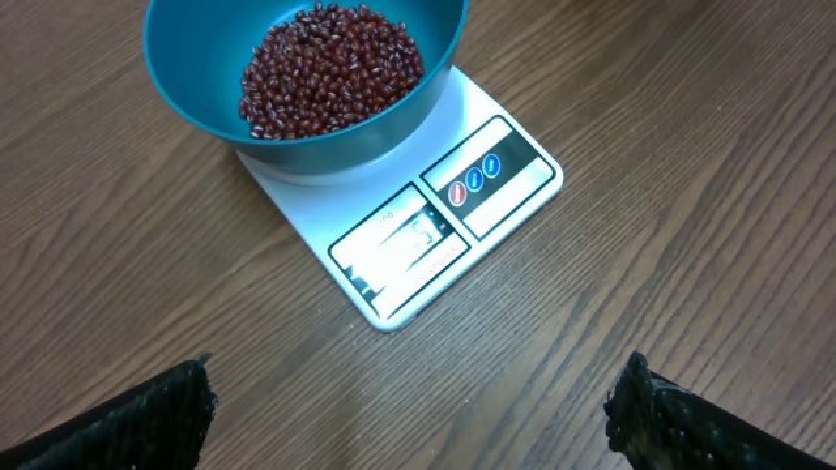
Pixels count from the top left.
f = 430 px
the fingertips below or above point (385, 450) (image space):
Above.
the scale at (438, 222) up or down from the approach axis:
Down.
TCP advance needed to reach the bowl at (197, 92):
0.174 m.
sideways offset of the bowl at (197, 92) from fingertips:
0.123 m to the left.
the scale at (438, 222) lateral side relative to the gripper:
Right.
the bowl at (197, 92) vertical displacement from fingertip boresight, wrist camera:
0.041 m up.
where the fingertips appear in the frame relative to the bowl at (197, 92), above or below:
Below.
